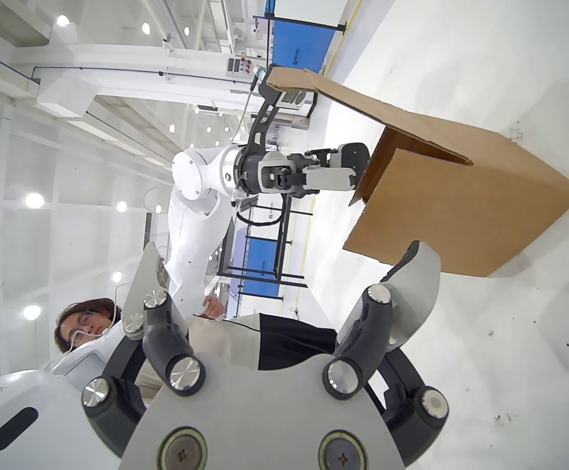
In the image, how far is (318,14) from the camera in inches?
85.19

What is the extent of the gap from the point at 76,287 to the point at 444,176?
5256mm

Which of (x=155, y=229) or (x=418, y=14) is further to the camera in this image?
(x=155, y=229)

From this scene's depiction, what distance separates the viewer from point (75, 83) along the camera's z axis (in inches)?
111.14

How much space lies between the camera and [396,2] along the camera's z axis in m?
0.313

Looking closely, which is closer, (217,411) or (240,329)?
(217,411)

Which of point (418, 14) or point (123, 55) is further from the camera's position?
point (123, 55)

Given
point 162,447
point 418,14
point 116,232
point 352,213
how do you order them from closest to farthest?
1. point 162,447
2. point 418,14
3. point 352,213
4. point 116,232

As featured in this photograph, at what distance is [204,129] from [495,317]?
590.9 centimetres

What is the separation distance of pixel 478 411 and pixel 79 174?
16.278 feet

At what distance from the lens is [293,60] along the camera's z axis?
9.079 feet

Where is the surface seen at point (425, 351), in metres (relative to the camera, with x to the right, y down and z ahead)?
(0.146, 0.120, 0.193)

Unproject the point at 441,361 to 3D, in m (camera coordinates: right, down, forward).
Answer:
(0.146, 0.118, 0.172)

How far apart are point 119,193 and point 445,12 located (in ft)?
16.951

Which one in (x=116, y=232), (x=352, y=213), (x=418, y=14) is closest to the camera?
(x=418, y=14)

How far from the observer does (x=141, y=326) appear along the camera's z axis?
7.9cm

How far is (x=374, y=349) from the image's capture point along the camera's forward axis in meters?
0.061

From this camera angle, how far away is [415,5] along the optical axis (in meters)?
0.262

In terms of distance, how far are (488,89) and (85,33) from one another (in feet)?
15.626

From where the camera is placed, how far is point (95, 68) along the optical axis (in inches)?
113.79

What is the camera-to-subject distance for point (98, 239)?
396.0 centimetres

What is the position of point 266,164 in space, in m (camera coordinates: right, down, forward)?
(-0.011, -0.073, 0.252)

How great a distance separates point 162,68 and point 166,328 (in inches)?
160.88
